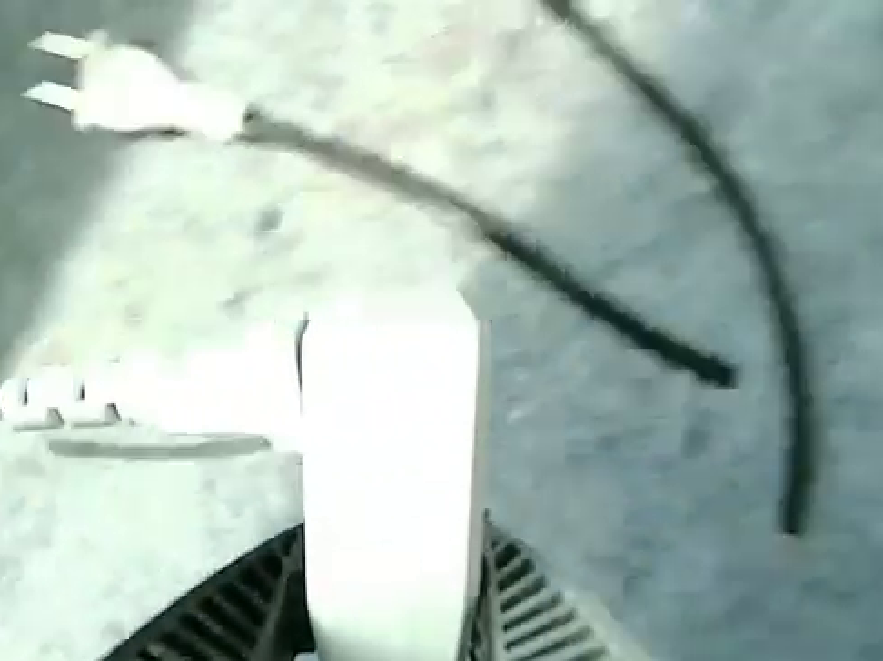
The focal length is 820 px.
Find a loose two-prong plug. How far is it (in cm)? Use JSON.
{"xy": [128, 93], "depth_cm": 21.1}
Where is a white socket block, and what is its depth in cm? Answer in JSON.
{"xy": [389, 418], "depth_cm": 10.4}
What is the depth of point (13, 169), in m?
0.225
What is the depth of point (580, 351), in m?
0.194
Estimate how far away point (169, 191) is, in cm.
21.3
